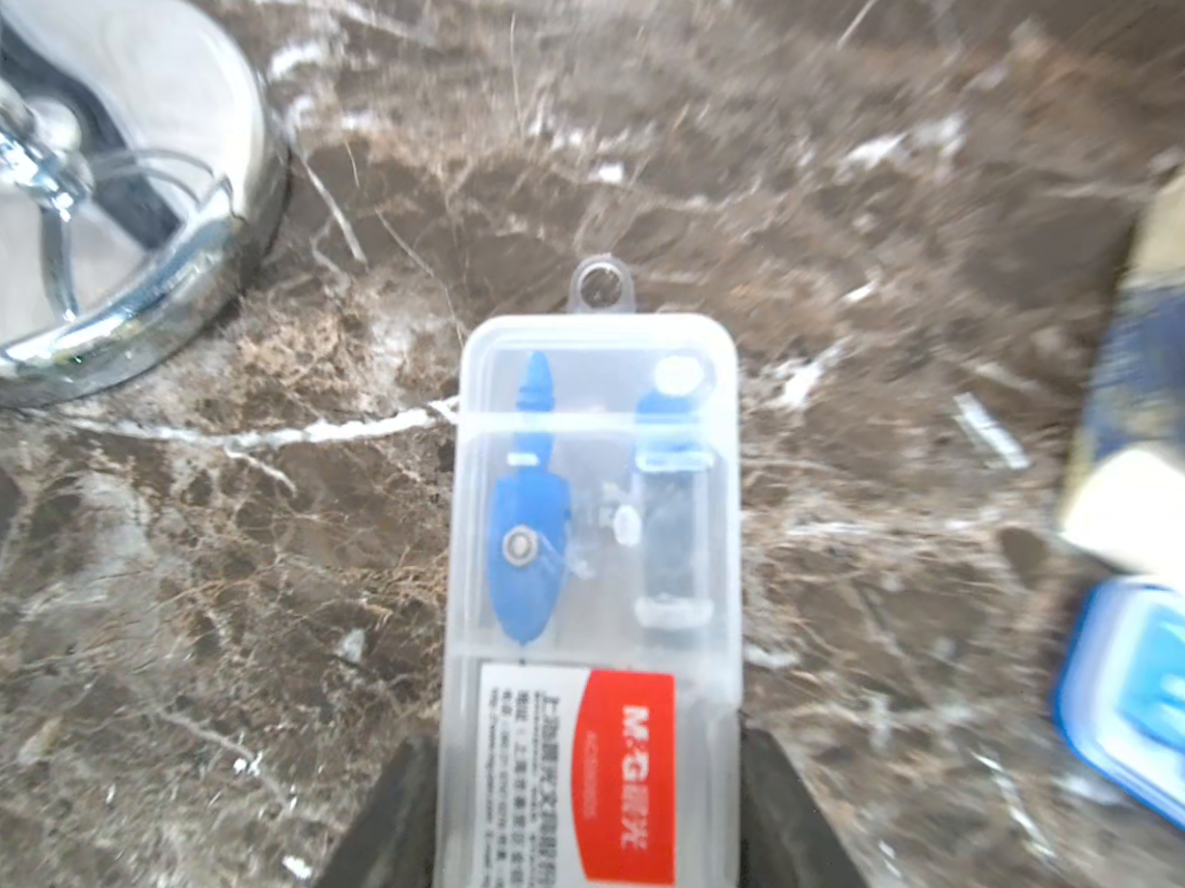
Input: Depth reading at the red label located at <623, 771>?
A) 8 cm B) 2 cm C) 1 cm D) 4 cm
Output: A)
